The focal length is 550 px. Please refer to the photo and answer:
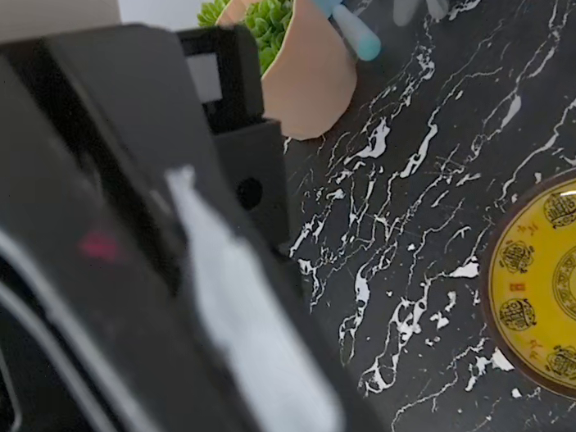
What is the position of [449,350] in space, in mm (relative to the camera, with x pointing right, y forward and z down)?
(124, 440, 99)

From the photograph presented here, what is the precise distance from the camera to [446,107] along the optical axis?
51.1 cm

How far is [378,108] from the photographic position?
1.867 feet

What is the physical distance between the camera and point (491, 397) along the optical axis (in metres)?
0.407

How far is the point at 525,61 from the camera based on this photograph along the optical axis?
18.54 inches

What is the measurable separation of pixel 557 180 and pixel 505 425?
6.55 inches

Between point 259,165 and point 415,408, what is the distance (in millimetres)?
375

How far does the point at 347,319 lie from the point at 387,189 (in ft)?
0.393

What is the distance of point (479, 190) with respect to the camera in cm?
46.4

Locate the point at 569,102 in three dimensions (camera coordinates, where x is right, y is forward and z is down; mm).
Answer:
(211, 436, -79)

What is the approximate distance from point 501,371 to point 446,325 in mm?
54

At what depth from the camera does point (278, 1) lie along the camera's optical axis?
544mm

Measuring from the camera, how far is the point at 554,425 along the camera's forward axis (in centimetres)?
37.4

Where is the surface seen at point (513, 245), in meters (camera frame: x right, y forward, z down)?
(0.165, 0.422, 0.021)

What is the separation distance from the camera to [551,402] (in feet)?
1.246

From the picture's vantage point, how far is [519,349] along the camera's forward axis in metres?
0.394
